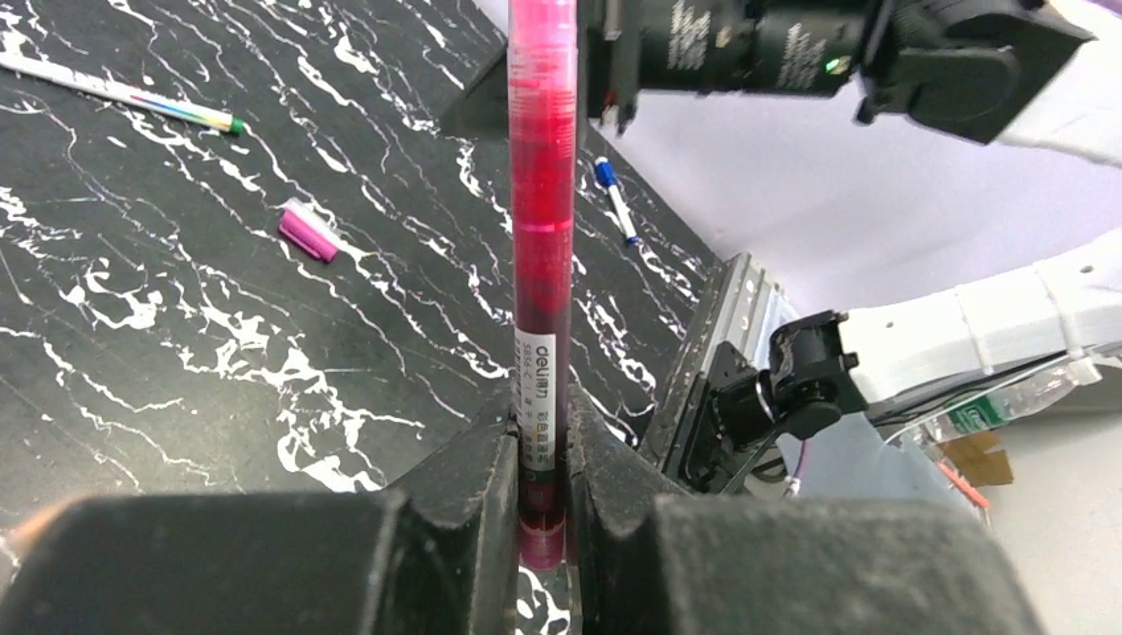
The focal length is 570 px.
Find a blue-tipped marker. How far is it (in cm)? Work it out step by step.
Location: (605, 175)
Edges: (598, 158), (636, 242)
Size in pixels = √((636 - 598)² + (242 - 158)²) = 92 px
Real size ≈ 10.8 cm
Distance from the camera = focal length · real size / size in pixels = 570 · 10.8 / 92 = 66.9 cm
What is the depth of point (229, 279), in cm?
34.3
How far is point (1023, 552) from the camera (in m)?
2.140
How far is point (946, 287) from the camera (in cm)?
69.7
